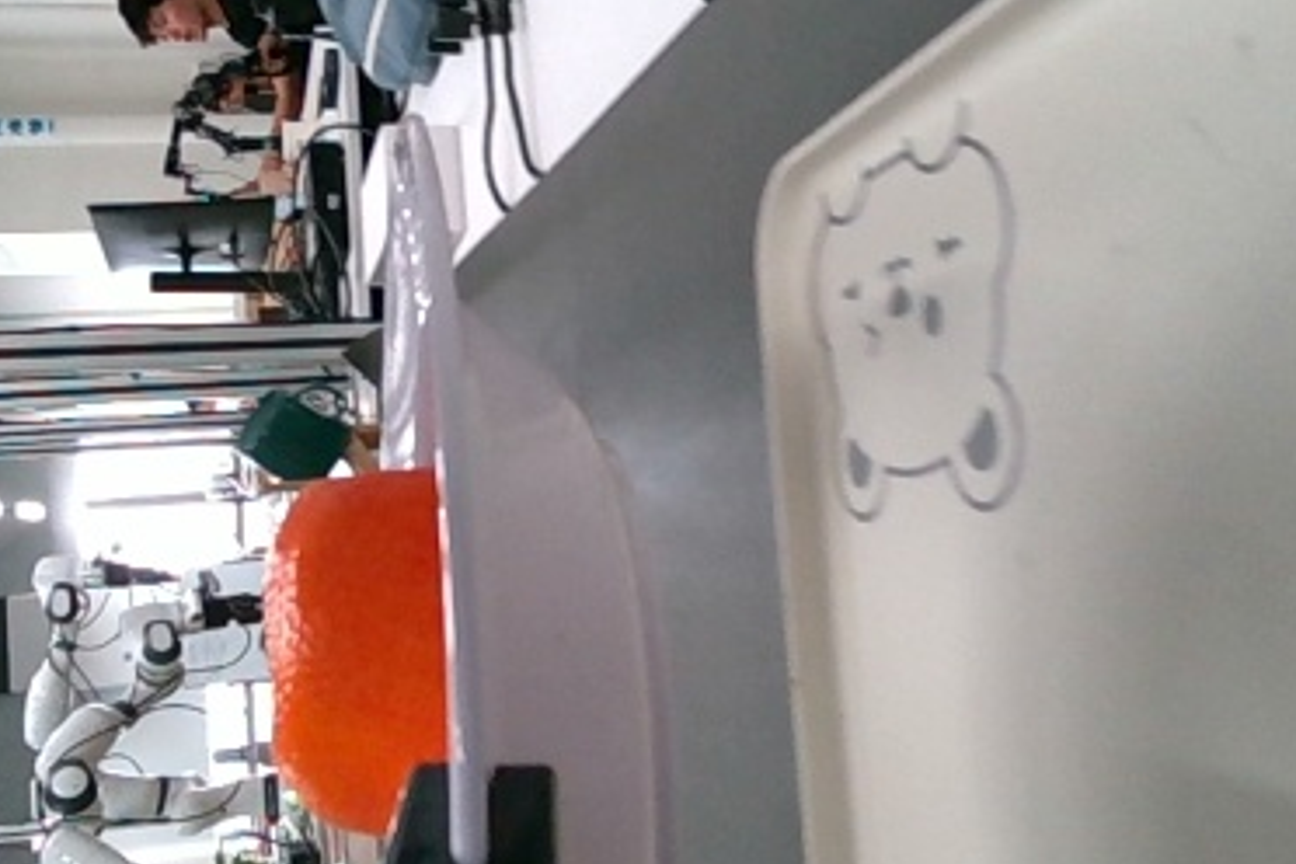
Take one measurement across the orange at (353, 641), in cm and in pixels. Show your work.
Real size ≈ 5.6 cm
Endpoints: (347, 479), (361, 831)
Size in pixels = √((361 - 347)² + (831 - 479)²) = 352 px
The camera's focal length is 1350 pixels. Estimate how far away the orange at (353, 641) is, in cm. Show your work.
Depth = focal length × real size / size in pixels = 1350 × 5.6 / 352 = 21.5 cm
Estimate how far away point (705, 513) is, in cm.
53.0
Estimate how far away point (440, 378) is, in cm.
16.6
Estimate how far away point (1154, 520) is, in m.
0.269
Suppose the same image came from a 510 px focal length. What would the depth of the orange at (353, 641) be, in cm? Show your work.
Depth = focal length × real size / size in pixels = 510 × 5.6 / 352 = 8.1 cm
